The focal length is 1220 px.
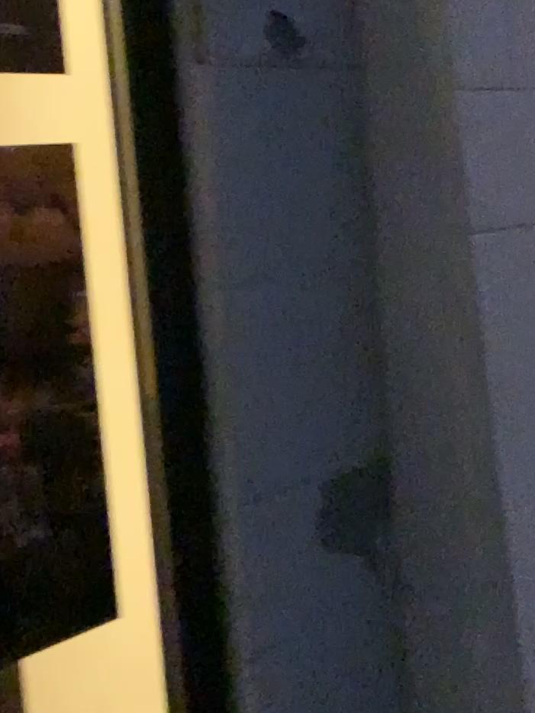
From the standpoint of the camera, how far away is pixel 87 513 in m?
1.59

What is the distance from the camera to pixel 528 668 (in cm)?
186

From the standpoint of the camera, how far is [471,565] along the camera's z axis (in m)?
1.79

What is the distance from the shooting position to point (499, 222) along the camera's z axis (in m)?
1.80

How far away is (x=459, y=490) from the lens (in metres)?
1.77

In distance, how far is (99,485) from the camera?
5.57 ft

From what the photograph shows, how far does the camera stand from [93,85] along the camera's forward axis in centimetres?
152

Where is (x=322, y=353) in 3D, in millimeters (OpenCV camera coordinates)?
(78, -5, 1745)

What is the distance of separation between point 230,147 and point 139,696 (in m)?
0.79

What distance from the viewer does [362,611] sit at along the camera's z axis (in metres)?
1.87

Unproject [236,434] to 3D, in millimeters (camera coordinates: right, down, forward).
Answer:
(-42, 103, 1650)

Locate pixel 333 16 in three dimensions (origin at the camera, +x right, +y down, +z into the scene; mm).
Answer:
(95, -486, 1723)

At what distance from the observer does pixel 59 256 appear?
147cm
